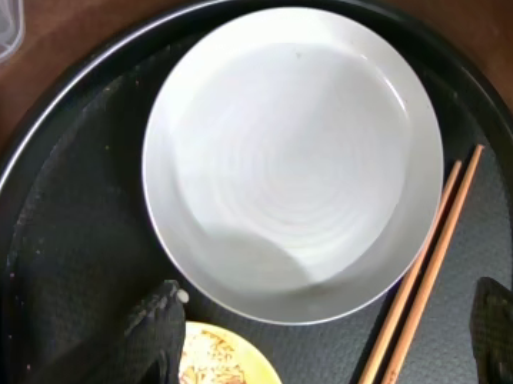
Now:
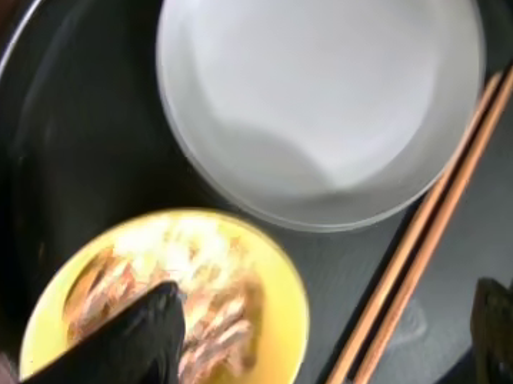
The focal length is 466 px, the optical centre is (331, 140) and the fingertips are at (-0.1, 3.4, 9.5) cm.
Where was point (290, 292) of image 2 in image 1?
out of view
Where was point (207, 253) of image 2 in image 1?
[193, 357]
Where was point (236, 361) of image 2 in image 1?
out of view
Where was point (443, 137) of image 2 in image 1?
[414, 224]
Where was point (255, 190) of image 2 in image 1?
[235, 291]
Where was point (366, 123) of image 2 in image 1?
[340, 217]
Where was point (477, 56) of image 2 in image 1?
[439, 148]
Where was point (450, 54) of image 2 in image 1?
[415, 148]
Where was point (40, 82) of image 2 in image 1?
[32, 202]
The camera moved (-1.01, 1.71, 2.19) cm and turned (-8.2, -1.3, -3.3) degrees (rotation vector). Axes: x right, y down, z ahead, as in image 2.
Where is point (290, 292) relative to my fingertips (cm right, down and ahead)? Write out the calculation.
Match in image 1: out of view, so can't triangulate
Estimated depth ≈ 23.0 cm
Right of the camera = (x − centre x) × depth ÷ focal length = (290 − 331) × 23.0 ÷ 466 = -2.0 cm
Down from the camera = (y − centre y) × depth ÷ focal length = (292 − 140) × 23.0 ÷ 466 = 7.5 cm
Offset = (right, down, depth) − fingertips = (-2.0, 7.5, 23.0) − (-0.1, 3.4, 9.5) = (-1.9, 4.1, 13.5) cm
Between the fingers? no
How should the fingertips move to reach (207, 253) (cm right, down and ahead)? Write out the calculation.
Match in image 1: (193, 357)
Lens distortion: small, but there's too little parallax to triangulate reliably
Estimated depth ≈ 23.2 cm
Right of the camera = (x − centre x) × depth ÷ focal length = (207 − 331) × 23.2 ÷ 466 = -6.2 cm
Down from the camera = (y − centre y) × depth ÷ focal length = (253 − 140) × 23.2 ÷ 466 = 5.6 cm
Offset = (right, down, depth) − fingertips = (-6.2, 5.6, 23.2) − (-0.1, 3.4, 9.5) = (-6.1, 2.2, 13.7) cm
Between the fingers? no
